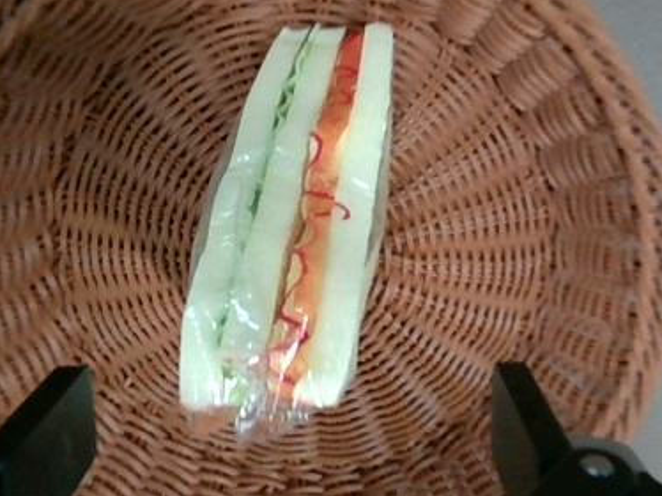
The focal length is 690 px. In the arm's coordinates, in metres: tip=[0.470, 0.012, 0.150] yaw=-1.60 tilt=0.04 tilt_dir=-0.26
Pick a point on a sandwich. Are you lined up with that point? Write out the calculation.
Sandwich: at (287, 243)
Spot straight below the gripper: (338, 355)
Gap right in the image ≈ -0.016 m
Gap up in the image ≈ 0.027 m
Image right, in the arm's axes = (cos(yaw), sin(yaw)) = (cos(-1.60), sin(-1.60)) = (-0.029, -1.000)
Image up, in the arm's axes = (-sin(yaw), cos(yaw)) = (1.000, -0.029)
Move = gap right × image right + gap up × image up = -0.016 × (-0.029, -1.000) + 0.027 × (1.000, -0.029) = (0.027, 0.015) m
New position = tip + move = (0.470, 0.012) + (0.027, 0.015) = (0.497, 0.027) m
Distance to move = √(0.027² + 0.015²) = 0.031 m
Lined up (within 0.02 m)? 0.031 ≥ 0.02, so no
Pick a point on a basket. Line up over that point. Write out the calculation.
Basket: at (556, 218)
Spot straight below the gripper: (338, 355)
Gap right in the image ≈ 0.089 m
Gap up in the image ≈ 0.014 m
Image right, in the arm's axes = (cos(yaw), sin(yaw)) = (cos(-1.60), sin(-1.60)) = (-0.029, -1.000)
Image up, in the arm's axes = (-sin(yaw), cos(yaw)) = (1.000, -0.029)
Move = gap right × image right + gap up × image up = 0.089 × (-0.029, -1.000) + 0.014 × (1.000, -0.029) = (0.011, -0.089) m
New position = tip + move = (0.470, 0.012) + (0.011, -0.089) = (0.481, -0.077) m
Distance to move = √(0.011² + (-0.089)²) = 0.090 m
Lined up before moving (within 0.02 m)? 0.090 ≥ 0.02, so no
